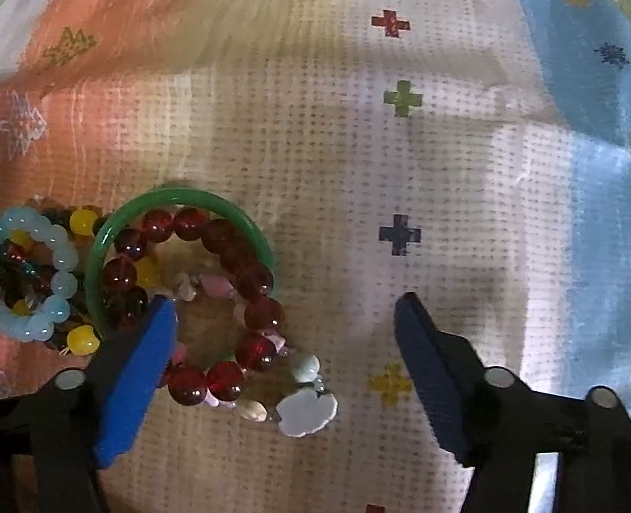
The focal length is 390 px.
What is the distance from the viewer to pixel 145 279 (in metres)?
0.143

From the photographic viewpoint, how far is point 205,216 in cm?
14.4

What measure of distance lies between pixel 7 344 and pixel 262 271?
132 mm

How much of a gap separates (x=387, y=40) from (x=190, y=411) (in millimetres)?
185

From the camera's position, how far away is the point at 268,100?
0.494 feet

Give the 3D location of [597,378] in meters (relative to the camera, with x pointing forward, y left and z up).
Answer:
(0.135, -0.127, -0.059)

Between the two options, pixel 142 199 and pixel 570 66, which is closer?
pixel 142 199

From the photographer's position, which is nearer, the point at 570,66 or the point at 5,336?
the point at 5,336

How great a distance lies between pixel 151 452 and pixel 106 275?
0.243 ft

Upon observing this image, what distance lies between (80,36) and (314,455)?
0.822 ft

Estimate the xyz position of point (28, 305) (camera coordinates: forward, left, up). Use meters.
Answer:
(0.138, 0.127, -0.026)

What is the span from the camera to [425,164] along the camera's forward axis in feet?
0.486

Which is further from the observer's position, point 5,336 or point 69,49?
point 69,49

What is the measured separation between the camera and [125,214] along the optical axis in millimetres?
131

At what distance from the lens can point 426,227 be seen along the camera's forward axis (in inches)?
5.78

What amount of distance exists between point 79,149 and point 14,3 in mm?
183

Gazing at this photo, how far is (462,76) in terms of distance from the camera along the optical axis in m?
0.151

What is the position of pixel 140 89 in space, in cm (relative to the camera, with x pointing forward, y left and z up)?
(14.8, 7.7, 7.2)

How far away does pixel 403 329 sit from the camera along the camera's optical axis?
11.2 centimetres

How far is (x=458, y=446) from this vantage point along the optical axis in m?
0.071

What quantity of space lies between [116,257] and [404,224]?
0.361 ft
